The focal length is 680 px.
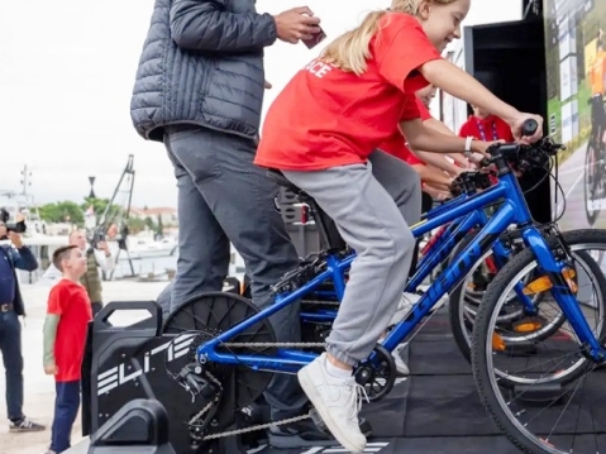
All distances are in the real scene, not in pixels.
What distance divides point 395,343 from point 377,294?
0.23 m

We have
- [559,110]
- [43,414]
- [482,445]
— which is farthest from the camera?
[43,414]

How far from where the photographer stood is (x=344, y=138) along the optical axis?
5.57 ft

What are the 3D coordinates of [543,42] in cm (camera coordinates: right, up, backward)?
(231, 178, -637)

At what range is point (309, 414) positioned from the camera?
71.8 inches

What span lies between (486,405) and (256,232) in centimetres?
81

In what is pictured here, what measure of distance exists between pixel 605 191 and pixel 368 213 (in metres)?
3.32

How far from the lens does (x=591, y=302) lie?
2140 mm

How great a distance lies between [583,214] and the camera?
16.1ft

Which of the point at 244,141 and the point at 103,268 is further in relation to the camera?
the point at 103,268

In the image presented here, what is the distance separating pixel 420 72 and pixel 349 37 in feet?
0.81

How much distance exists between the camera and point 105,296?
739 inches

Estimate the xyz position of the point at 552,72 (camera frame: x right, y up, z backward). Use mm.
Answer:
(2177, 1349, -5783)

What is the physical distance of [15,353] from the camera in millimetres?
4988

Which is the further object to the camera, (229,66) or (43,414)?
(43,414)

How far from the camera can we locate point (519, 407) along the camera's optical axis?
2160mm

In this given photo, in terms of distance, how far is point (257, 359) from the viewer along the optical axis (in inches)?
72.3

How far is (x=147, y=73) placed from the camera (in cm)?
203

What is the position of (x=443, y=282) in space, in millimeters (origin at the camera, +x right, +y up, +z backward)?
(370, -147, -1777)

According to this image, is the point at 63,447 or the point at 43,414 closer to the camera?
the point at 63,447

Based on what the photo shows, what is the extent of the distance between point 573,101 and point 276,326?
405cm

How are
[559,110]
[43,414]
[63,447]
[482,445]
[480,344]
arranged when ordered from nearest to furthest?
[480,344]
[482,445]
[63,447]
[559,110]
[43,414]

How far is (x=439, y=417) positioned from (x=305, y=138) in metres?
1.07
